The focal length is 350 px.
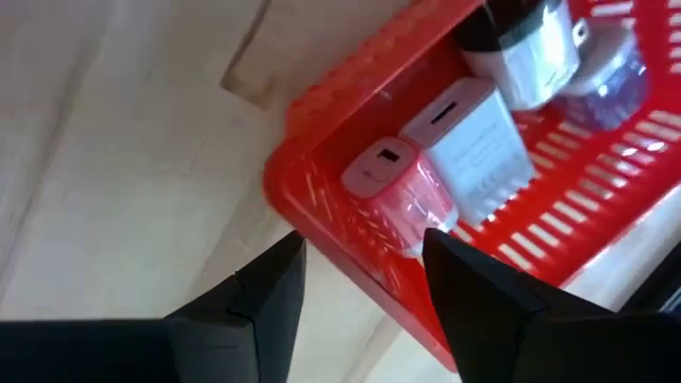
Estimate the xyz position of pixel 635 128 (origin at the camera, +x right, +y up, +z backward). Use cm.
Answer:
(12.0, 2.4, -13.8)

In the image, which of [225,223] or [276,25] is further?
[225,223]

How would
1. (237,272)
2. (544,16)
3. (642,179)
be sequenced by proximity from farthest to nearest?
1. (642,179)
2. (544,16)
3. (237,272)

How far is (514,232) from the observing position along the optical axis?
14.3 centimetres

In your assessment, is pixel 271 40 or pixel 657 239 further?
pixel 657 239

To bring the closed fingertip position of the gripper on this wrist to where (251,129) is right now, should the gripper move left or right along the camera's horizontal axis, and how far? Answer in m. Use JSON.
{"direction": "left", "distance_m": 0.041}

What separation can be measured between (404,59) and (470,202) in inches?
2.85

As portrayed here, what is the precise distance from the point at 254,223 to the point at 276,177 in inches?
2.70

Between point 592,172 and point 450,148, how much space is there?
70mm

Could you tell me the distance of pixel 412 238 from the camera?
12.0cm

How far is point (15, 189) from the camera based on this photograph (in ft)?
0.34

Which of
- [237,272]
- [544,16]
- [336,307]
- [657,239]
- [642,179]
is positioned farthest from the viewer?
[657,239]

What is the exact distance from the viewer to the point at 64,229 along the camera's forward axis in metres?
0.11

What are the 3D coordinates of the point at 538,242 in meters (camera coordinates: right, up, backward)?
(0.081, -0.022, -0.139)

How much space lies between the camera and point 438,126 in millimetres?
119

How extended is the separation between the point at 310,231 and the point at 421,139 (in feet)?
0.19

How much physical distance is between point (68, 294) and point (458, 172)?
0.481ft

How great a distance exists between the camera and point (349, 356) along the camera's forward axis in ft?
0.64

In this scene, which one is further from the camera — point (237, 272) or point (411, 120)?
point (411, 120)

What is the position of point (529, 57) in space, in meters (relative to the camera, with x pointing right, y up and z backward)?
(0.062, 0.042, -0.111)

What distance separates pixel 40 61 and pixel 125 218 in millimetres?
53

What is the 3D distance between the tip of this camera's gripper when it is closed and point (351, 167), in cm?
3.3

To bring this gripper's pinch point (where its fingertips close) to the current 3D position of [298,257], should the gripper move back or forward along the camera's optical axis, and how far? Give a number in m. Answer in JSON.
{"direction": "back", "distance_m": 0.019}

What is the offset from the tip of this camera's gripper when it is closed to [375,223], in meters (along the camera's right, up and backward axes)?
(0.002, 0.007, -0.008)

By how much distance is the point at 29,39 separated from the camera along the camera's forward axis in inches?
3.63

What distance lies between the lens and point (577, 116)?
0.463 ft

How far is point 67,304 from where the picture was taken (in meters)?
0.12
